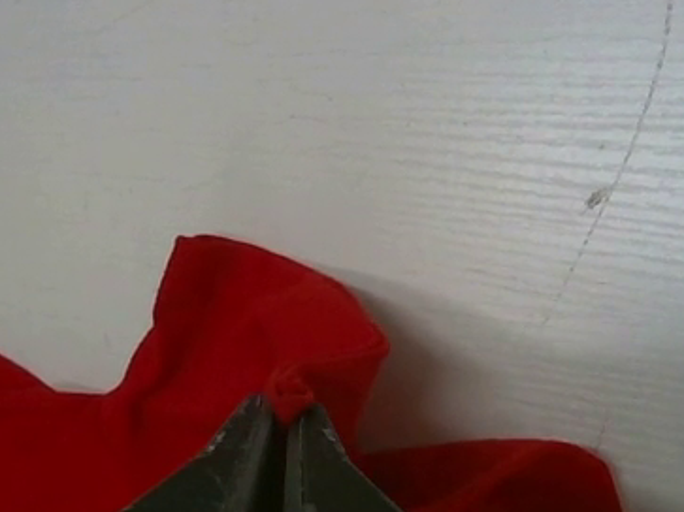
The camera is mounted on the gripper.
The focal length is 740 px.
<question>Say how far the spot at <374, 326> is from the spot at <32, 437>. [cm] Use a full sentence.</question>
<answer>The segment joining the spot at <374, 326> and the spot at <32, 437> has a length of 16.7 cm.</answer>
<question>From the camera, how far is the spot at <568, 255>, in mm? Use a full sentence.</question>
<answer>The distance between the lens and the spot at <568, 255> is 191 mm.</answer>
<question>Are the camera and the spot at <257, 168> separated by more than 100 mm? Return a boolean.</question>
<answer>True</answer>
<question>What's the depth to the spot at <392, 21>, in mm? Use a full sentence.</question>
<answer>Looking through the camera, the spot at <392, 21> is about 220 mm away.</answer>
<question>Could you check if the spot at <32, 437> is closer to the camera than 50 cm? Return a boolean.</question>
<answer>True</answer>
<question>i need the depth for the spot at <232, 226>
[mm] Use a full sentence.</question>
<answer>In camera coordinates, the spot at <232, 226> has a depth of 243 mm.</answer>
